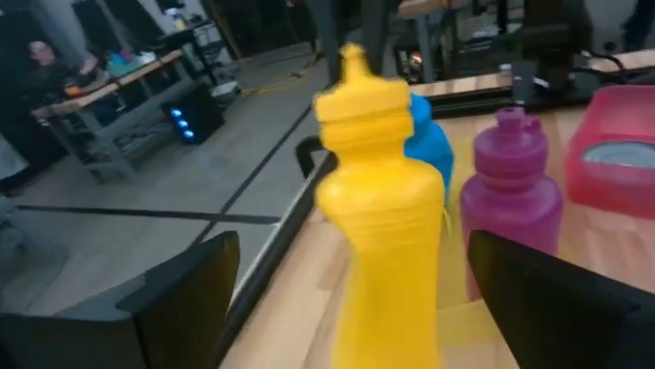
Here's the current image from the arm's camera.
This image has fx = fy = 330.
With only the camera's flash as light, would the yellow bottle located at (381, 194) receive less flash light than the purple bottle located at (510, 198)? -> No.
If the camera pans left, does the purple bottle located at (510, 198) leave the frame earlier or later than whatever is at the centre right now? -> Earlier.
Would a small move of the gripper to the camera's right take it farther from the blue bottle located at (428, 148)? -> No.
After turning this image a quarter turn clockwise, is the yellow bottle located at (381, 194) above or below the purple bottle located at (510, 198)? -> Above.
